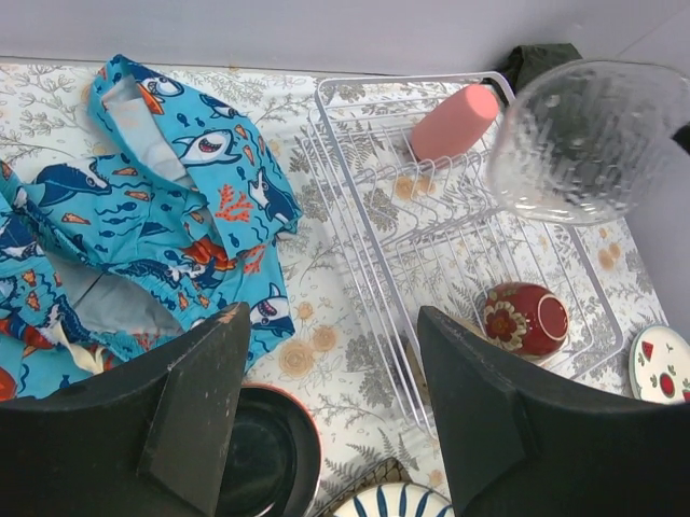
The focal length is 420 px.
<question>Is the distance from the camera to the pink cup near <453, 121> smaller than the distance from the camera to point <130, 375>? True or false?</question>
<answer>False.</answer>
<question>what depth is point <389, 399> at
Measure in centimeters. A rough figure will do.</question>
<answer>50 cm.</answer>
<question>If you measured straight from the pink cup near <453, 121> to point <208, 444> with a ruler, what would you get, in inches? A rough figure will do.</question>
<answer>20 in.</answer>
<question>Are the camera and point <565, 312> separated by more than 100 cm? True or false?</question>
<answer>False.</answer>
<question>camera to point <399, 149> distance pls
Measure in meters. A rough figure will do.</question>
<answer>0.62 m.</answer>
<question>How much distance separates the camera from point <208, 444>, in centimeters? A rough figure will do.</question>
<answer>11 cm.</answer>
